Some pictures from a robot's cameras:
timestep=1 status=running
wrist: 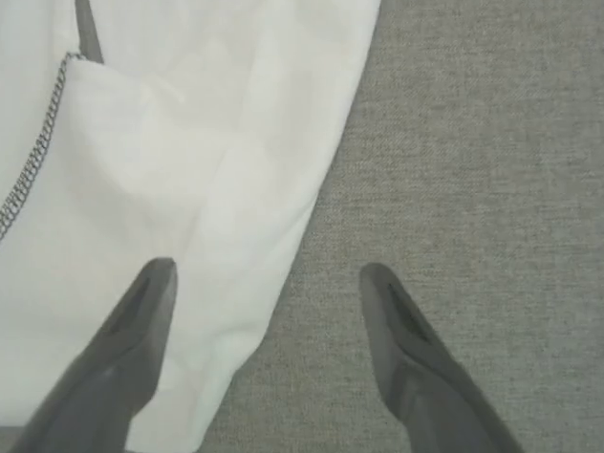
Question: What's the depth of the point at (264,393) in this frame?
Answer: 15.7 cm

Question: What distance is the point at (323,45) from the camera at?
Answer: 16.2 cm

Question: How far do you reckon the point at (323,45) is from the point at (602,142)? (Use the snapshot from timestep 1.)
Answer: 9.5 cm

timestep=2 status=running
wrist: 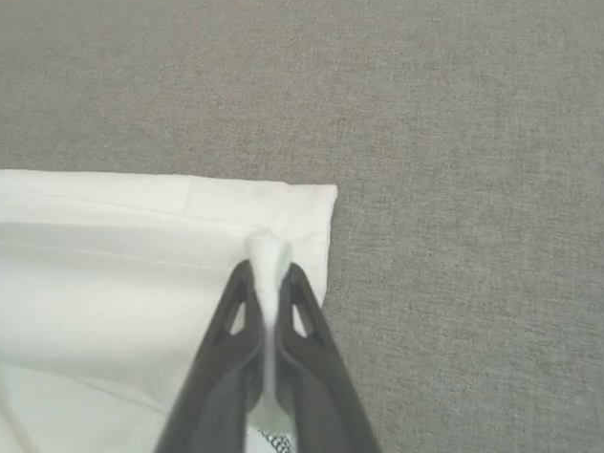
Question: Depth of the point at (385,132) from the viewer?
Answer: 25.1 cm

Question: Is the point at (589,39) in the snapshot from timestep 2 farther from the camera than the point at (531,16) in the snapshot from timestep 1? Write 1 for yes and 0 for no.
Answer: 1

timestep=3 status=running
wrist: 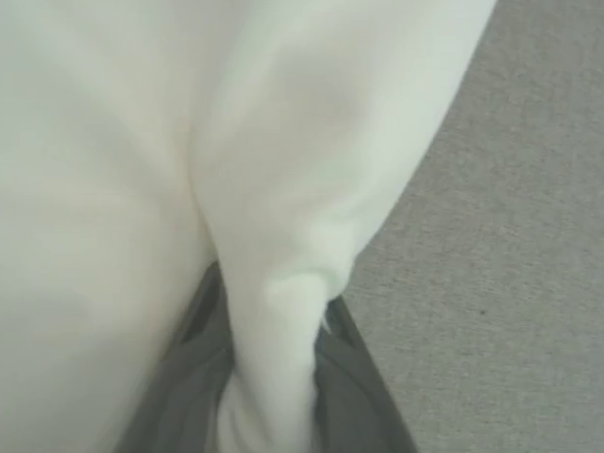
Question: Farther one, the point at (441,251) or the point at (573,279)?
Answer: the point at (573,279)

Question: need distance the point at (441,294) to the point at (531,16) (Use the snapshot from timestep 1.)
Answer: 9.8 cm

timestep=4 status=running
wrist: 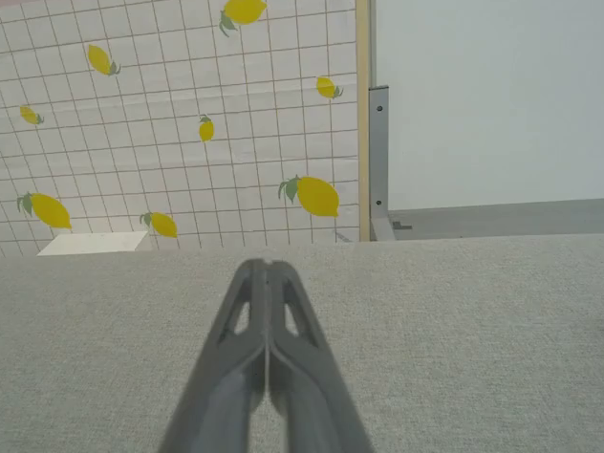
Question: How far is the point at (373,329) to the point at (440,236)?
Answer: 86.3 cm

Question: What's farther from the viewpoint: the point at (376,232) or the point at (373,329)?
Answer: the point at (376,232)

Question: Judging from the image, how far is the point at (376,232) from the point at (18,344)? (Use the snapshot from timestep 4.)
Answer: 81.5 cm

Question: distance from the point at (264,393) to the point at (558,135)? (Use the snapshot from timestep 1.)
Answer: 12.8 cm

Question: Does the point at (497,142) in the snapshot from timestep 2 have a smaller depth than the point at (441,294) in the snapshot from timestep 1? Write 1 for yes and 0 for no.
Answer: 0

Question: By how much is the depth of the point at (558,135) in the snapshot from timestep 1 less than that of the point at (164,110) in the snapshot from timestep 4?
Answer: 69.1 cm

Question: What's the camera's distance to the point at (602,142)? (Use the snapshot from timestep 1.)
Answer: 16.0 cm

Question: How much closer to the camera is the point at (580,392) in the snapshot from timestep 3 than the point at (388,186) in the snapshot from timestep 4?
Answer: 87.2 cm

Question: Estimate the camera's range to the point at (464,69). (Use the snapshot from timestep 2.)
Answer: 26.9 cm

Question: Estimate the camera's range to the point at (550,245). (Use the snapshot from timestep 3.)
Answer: 20.7 cm

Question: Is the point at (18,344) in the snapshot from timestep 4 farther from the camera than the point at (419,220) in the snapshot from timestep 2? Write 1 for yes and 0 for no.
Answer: 1

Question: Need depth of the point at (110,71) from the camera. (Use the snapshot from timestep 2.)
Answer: 30.9 cm

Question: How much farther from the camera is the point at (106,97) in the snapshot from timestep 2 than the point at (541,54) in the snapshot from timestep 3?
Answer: 8.7 cm

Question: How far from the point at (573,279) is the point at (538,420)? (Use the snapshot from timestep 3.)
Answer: 6.1 cm

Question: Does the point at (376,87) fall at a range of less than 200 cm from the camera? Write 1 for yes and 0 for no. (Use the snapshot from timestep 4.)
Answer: 1

